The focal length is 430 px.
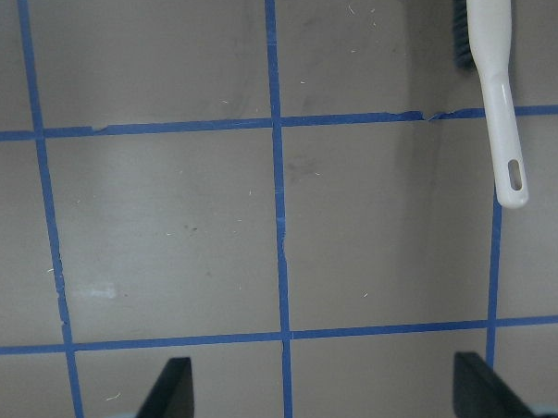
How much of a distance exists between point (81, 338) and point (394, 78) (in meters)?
0.445

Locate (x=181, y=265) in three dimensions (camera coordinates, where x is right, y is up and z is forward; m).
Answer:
(-0.106, -0.062, 0.473)

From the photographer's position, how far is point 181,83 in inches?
17.22

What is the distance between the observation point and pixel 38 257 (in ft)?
1.540

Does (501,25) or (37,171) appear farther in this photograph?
(37,171)

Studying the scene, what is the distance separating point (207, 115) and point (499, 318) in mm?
399

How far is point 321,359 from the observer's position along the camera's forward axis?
0.496m

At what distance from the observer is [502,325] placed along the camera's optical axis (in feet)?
1.612

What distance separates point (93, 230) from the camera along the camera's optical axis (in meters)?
0.465

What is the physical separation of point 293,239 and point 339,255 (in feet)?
0.175

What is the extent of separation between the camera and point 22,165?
45.1 centimetres

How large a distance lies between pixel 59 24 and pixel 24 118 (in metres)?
0.101

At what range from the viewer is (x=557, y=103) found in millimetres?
445

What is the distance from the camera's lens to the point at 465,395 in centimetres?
13.4

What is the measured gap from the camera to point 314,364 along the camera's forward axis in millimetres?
497

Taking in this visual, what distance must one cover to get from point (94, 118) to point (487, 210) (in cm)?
42.7

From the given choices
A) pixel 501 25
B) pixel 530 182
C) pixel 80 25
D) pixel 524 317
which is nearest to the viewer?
pixel 501 25

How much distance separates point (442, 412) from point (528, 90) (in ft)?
1.252

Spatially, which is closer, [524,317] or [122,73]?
[122,73]

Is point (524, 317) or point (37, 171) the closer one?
point (37, 171)

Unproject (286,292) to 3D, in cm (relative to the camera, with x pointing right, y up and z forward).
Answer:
(0.8, -9.4, 48.0)

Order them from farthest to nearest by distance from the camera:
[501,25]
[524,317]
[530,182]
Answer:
[524,317], [530,182], [501,25]

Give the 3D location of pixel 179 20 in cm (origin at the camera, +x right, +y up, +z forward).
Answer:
(-9.8, 18.6, 42.6)
